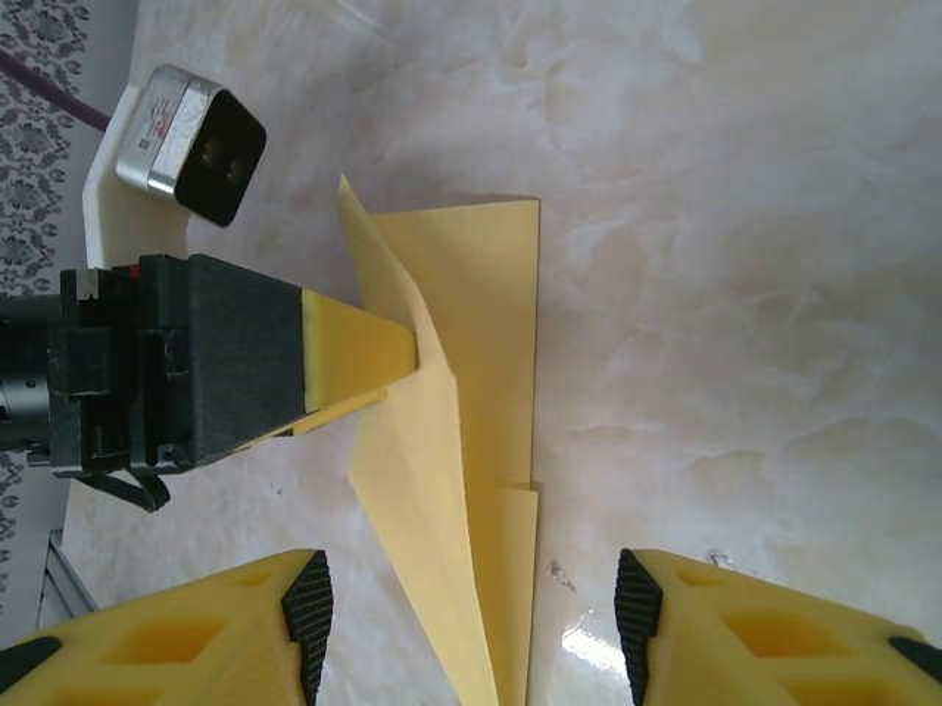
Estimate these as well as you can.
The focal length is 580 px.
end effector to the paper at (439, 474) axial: 3.8 in.
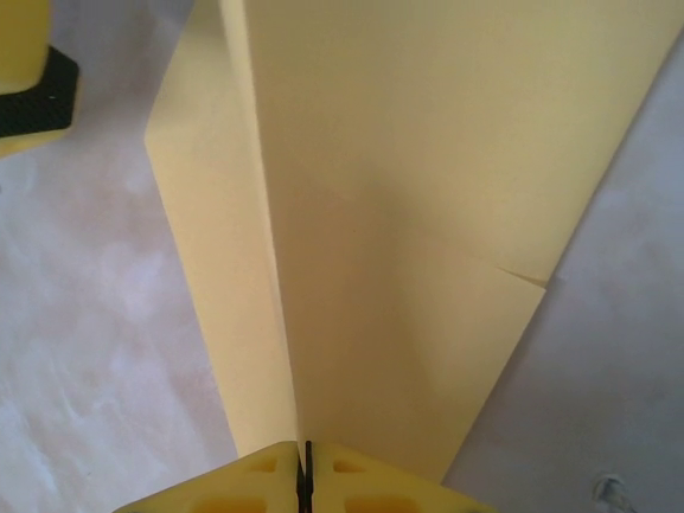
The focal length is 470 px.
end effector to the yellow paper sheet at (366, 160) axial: 1.0 in.
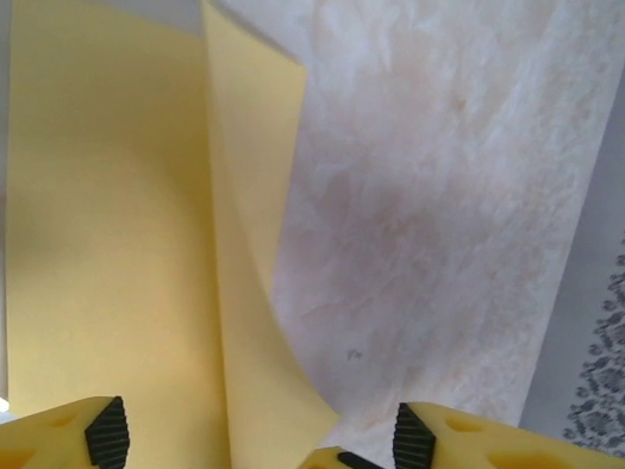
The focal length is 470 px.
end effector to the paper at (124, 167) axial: 2.4 in.
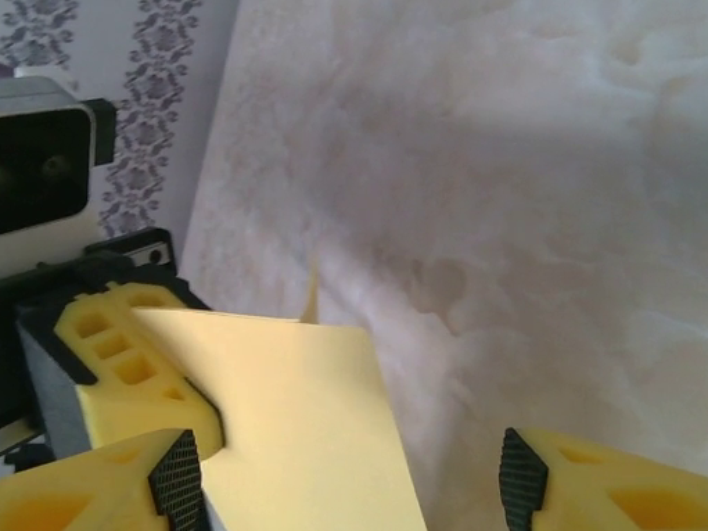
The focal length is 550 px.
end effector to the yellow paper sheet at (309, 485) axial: 1.1 in.
